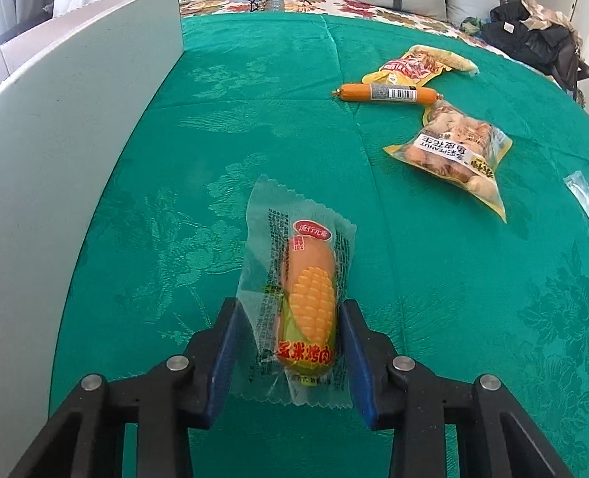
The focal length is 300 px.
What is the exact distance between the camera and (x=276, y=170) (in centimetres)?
18.1

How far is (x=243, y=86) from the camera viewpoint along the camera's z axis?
0.244 meters

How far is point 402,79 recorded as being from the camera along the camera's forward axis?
243 mm

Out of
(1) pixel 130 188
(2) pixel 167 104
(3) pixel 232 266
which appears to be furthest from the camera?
(2) pixel 167 104

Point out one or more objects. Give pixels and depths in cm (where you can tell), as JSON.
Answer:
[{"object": "yellow-edged peanut bag", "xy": [454, 146], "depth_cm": 17.2}, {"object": "orange sausage", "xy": [386, 91], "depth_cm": 22.5}, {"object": "green cloth", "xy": [238, 132], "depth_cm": 20.2}, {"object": "yellow snack pack", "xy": [420, 64], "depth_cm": 27.6}, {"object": "white box wall", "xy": [20, 189]}, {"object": "clear wrapper", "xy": [308, 309]}]

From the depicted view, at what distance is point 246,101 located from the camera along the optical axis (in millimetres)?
229

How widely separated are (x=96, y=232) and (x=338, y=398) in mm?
155

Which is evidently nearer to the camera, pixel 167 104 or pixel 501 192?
pixel 501 192

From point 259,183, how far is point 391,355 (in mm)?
121

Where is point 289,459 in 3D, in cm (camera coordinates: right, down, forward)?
(-0.1, 8.7, 9.3)

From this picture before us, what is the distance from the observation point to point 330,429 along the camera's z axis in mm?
101

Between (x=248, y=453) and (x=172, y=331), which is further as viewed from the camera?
(x=172, y=331)

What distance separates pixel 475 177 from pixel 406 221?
0.195ft

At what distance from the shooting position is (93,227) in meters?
0.148

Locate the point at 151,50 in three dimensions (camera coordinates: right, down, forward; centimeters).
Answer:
(-13.0, -17.1, 20.7)

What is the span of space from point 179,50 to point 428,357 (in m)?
0.380

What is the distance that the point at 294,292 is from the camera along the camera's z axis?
0.111m

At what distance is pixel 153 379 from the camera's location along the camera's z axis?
0.067 metres
